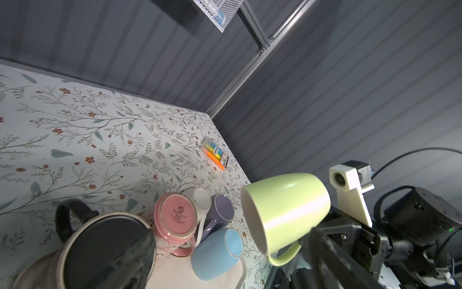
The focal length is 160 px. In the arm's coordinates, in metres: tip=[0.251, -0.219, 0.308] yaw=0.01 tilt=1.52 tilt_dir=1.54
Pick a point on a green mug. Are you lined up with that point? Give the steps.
Green mug: pixel (286, 202)
Where the gripper would land if it went straight down: below the picture
Error right in the picture ≈ 0.091 m
Error up in the picture ≈ 0.079 m
Picture right, in the arm's axes = (cos(yaw), sin(yaw)) = (cos(0.01), sin(0.01)) = (1.000, 0.010)
Picture up, in the arm's axes = (-sin(yaw), cos(yaw)) = (-0.010, 1.000)
Move = error right × picture right + error up × picture up = 0.091 × (1.000, 0.010) + 0.079 × (-0.010, 1.000) = (0.090, 0.080) m
Goal = tip + move = (0.251, -0.219) + (0.090, 0.080) = (0.341, -0.139) m
Length of the move = √(0.090² + 0.080²) = 0.120 m
Lined up (within 0.02 m)? 0.120 ≥ 0.02, so no
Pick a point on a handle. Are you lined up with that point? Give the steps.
Handle: pixel (281, 260)
Where the gripper would land if it went straight down: below the picture
Error right in the picture ≈ 0.161 m
Error up in the picture ≈ 0.066 m
Picture right, in the arm's axes = (cos(yaw), sin(yaw)) = (cos(0.01), sin(0.01)) = (1.000, 0.010)
Picture up, in the arm's axes = (-sin(yaw), cos(yaw)) = (-0.010, 1.000)
Move = error right × picture right + error up × picture up = 0.161 × (1.000, 0.010) + 0.066 × (-0.010, 1.000) = (0.160, 0.068) m
Goal = tip + move = (0.251, -0.219) + (0.160, 0.068) = (0.411, -0.151) m
Length of the move = √(0.160² + 0.068²) = 0.174 m
Lined up (within 0.02 m)? 0.174 ≥ 0.02, so no
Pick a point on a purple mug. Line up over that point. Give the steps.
Purple mug: pixel (220, 215)
Where the gripper would land if it went straight down: below the picture
Error right in the picture ≈ 0.146 m
Error up in the picture ≈ 0.208 m
Picture right, in the arm's axes = (cos(yaw), sin(yaw)) = (cos(0.01), sin(0.01)) = (1.000, 0.010)
Picture up, in the arm's axes = (-sin(yaw), cos(yaw)) = (-0.010, 1.000)
Move = error right × picture right + error up × picture up = 0.146 × (1.000, 0.010) + 0.208 × (-0.010, 1.000) = (0.144, 0.209) m
Goal = tip + move = (0.251, -0.219) + (0.144, 0.209) = (0.395, -0.010) m
Length of the move = √(0.144² + 0.209²) = 0.254 m
Lined up to begin with (within 0.02 m)? 0.254 ≥ 0.02, so no
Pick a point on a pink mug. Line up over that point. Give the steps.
Pink mug: pixel (172, 216)
Where the gripper would land if it went straight down: below the picture
Error right in the picture ≈ 0.023 m
Error up in the picture ≈ 0.128 m
Picture right, in the arm's axes = (cos(yaw), sin(yaw)) = (cos(0.01), sin(0.01)) = (1.000, 0.010)
Picture up, in the arm's axes = (-sin(yaw), cos(yaw)) = (-0.010, 1.000)
Move = error right × picture right + error up × picture up = 0.023 × (1.000, 0.010) + 0.128 × (-0.010, 1.000) = (0.022, 0.128) m
Goal = tip + move = (0.251, -0.219) + (0.022, 0.128) = (0.273, -0.091) m
Length of the move = √(0.022² + 0.128²) = 0.130 m
Lined up to begin with (within 0.02 m)? 0.130 ≥ 0.02, so no
